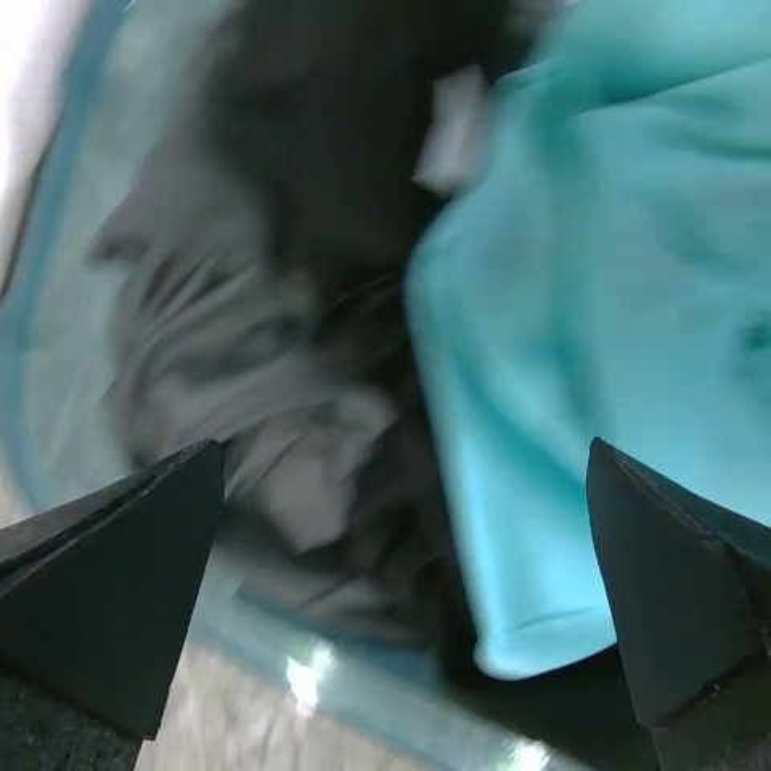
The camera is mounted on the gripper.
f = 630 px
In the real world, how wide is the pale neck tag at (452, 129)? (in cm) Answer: 1.7 cm
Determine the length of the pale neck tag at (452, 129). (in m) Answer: 0.038 m
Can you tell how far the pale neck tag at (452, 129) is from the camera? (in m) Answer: 0.187 m
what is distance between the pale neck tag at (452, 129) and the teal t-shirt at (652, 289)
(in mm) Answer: 79 mm
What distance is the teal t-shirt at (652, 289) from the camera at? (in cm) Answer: 19.6 cm
